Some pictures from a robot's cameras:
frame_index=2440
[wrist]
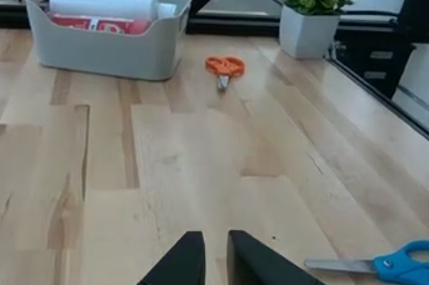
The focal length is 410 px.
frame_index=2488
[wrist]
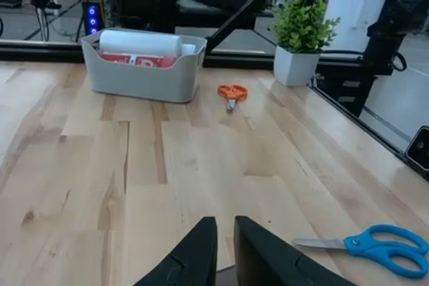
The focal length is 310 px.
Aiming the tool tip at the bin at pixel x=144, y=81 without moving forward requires 9.9 centimeters to the left and 2.7 centimeters up.
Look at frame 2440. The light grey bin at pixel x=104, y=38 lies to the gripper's left.
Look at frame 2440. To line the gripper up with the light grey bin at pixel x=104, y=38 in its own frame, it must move 4.5 centimeters up.
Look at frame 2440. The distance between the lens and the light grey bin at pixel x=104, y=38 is 49.0 centimeters.
